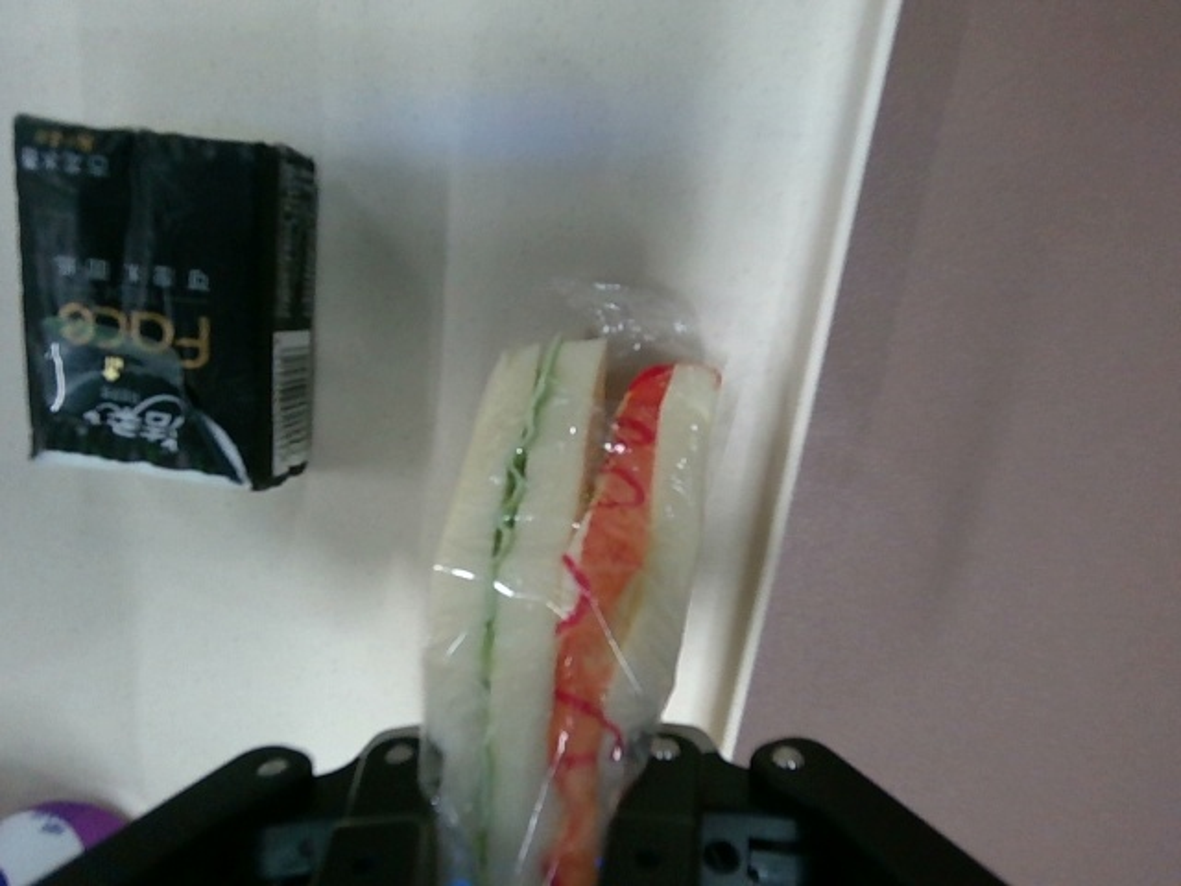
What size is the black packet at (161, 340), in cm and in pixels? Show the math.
True size ≈ 6.7 cm
Endpoints: (159, 467), (166, 133)
Size in the image = √((166 − 159)² + (467 − 133)²) = 334 px
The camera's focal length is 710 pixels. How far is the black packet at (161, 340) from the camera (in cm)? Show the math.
Depth = focal length × true size / size in the image = 710 × 6.7 / 334 = 14.2 cm
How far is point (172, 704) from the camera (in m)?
0.19
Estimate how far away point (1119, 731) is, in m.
0.19
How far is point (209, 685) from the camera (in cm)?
19.3
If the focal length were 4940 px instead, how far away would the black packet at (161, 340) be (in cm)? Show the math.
Depth = focal length × true size / size in the image = 4940 × 6.7 / 334 = 99.1 cm
